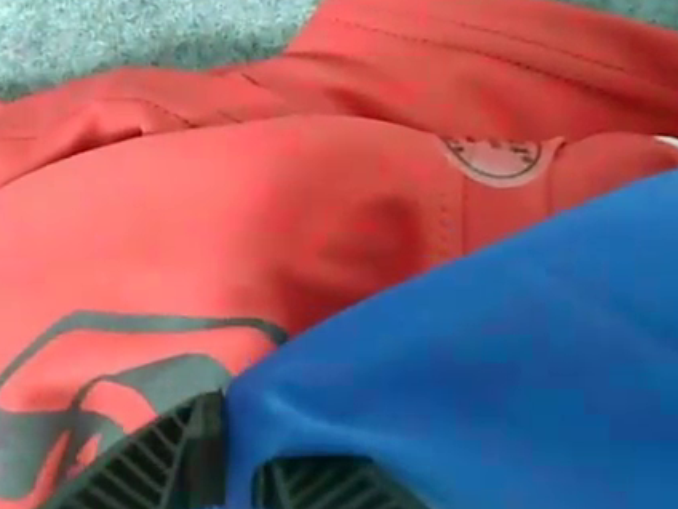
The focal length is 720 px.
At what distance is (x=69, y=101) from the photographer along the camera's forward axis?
0.554 feet

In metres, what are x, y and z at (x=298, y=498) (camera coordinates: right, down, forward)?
(-0.006, 0.035, 0.103)

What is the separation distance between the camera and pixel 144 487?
0.10 meters

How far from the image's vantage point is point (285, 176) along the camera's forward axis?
14.3 cm

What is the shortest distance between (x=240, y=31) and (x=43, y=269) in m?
0.09

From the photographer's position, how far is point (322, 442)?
113mm

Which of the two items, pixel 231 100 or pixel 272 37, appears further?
pixel 272 37

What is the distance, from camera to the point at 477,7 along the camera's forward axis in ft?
0.59

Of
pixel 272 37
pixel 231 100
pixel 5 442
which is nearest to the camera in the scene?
pixel 5 442

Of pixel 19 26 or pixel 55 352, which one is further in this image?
pixel 19 26

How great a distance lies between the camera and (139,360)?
14.5cm

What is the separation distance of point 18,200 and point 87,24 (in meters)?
0.07

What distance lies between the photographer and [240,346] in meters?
0.15

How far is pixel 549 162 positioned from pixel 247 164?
0.198ft

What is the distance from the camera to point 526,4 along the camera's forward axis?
0.591 feet

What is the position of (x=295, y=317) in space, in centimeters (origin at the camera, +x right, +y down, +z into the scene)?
(-0.9, 1.3, 14.4)

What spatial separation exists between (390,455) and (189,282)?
0.05 m

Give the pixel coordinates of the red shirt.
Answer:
[165, 223]
